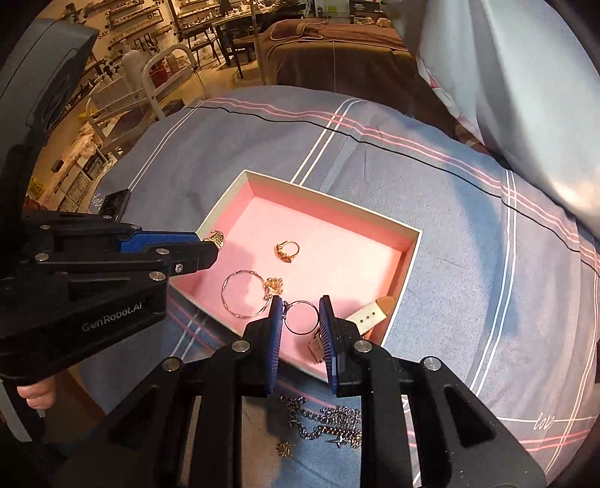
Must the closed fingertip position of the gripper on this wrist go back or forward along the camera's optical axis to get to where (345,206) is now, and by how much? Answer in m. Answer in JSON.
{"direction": "forward", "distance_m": 0.086}

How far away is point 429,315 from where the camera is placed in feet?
0.647

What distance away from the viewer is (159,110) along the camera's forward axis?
62.2cm

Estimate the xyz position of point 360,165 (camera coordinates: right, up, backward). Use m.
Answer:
(0.082, 0.103, -0.287)

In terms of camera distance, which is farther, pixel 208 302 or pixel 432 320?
pixel 208 302

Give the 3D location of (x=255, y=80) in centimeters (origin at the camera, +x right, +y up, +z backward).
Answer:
(-44.7, 166.8, -191.0)

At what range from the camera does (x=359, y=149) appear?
30.0cm

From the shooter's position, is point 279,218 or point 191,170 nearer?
point 279,218

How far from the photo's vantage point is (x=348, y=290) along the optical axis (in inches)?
8.70

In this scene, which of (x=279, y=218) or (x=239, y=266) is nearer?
(x=239, y=266)

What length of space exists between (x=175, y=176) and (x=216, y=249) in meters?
0.262

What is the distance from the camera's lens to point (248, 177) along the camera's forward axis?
0.253m

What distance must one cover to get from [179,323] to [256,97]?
41.8cm

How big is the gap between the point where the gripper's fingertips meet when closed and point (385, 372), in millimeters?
72

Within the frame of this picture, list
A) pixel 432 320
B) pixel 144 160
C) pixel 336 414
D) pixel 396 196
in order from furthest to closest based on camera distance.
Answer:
pixel 144 160 → pixel 396 196 → pixel 432 320 → pixel 336 414

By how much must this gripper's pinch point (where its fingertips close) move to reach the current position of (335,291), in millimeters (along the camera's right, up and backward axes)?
(34, -11, -93)

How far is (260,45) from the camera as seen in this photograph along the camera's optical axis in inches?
30.88

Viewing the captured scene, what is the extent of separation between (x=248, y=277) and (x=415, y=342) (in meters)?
0.184

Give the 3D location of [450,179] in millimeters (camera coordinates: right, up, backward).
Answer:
(206, 86, -256)

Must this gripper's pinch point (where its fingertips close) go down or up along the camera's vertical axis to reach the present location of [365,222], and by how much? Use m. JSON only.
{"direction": "up", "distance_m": 0.057}

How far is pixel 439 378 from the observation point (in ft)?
0.185

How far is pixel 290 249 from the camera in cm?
24.8

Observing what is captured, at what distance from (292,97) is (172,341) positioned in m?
0.446

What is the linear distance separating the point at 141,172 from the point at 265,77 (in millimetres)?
804

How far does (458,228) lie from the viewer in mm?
229

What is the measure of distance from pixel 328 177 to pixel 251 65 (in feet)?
9.596

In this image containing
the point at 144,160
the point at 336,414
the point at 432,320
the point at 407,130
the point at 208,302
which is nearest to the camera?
the point at 336,414
